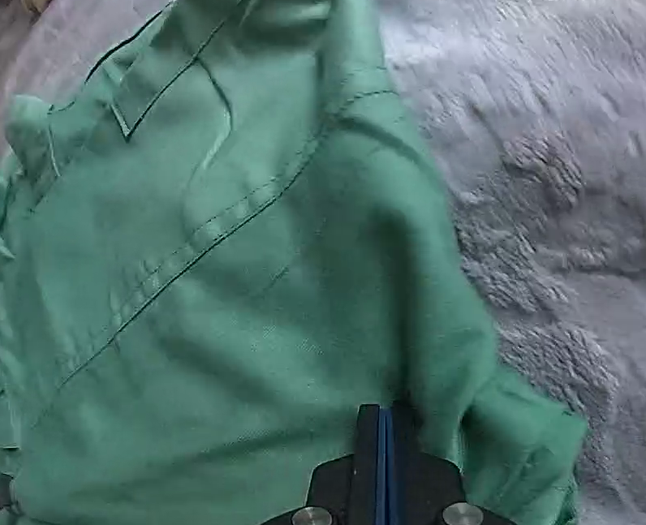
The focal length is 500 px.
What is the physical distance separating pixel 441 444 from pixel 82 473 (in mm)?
166

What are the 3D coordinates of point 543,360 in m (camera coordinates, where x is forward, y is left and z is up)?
(0.097, -0.047, -0.021)

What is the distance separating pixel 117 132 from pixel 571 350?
20.9 cm

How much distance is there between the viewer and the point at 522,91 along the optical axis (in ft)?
0.346

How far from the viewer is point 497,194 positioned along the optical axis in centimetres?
10.8

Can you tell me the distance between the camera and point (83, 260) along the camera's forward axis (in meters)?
0.208

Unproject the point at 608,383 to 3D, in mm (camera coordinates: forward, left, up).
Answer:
(87, -57, -24)

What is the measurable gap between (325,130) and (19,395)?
0.256 m

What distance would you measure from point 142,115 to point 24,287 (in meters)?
0.133

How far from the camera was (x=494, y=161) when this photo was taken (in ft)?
0.356

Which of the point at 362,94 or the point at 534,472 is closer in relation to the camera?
the point at 534,472

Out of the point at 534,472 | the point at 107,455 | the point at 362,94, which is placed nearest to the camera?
the point at 534,472

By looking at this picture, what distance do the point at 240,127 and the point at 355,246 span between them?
6.9 centimetres

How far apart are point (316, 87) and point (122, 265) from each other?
0.101 meters

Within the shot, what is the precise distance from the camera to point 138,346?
0.171 metres

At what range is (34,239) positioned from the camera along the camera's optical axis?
0.244 meters

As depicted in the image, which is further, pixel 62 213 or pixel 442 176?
pixel 62 213

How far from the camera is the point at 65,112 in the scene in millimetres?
260

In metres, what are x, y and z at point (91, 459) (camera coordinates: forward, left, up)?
(0.182, 0.100, -0.080)

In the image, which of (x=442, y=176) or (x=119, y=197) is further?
(x=119, y=197)

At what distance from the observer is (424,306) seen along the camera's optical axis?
105 millimetres

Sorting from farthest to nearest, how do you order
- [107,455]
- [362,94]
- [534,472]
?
[107,455], [362,94], [534,472]

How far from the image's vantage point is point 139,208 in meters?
0.185
